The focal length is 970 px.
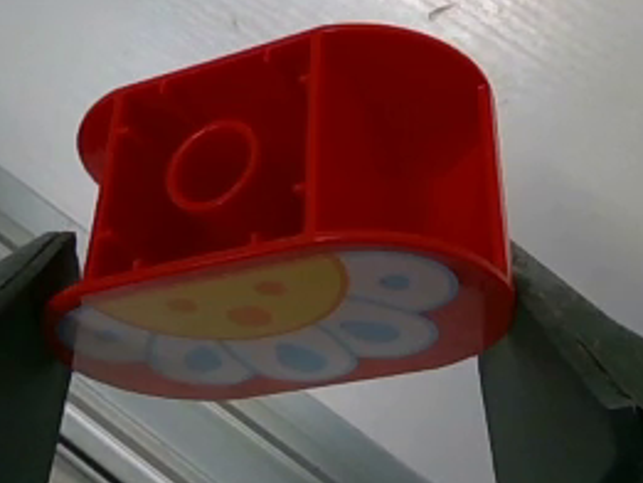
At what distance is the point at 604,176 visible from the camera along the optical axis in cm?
24.8

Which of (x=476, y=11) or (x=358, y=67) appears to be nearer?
(x=358, y=67)

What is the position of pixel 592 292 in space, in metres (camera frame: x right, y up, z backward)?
(0.070, -0.013, -0.253)

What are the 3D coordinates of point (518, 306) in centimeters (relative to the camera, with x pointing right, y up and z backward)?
(2.4, -0.8, -11.9)

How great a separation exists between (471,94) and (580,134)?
13.2 cm

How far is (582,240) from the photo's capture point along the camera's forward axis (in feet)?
0.825

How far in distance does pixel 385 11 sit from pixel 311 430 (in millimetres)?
119

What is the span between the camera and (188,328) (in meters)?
0.126

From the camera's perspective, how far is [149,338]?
0.129 m

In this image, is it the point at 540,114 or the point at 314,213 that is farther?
the point at 540,114

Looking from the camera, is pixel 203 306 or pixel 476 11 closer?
pixel 203 306

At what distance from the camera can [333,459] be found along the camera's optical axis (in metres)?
0.282

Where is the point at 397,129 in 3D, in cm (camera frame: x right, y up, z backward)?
(1.0, 1.5, -12.6)

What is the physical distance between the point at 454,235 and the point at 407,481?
0.549ft

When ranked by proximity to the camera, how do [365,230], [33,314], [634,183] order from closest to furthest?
[365,230] < [33,314] < [634,183]

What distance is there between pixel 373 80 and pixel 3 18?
201mm

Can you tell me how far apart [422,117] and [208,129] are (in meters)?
0.028

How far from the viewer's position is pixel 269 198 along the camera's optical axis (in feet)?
0.381

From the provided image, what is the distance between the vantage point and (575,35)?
0.808ft

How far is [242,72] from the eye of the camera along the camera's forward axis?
0.125m

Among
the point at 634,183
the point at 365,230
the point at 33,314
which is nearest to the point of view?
the point at 365,230

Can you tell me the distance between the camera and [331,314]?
0.121 meters
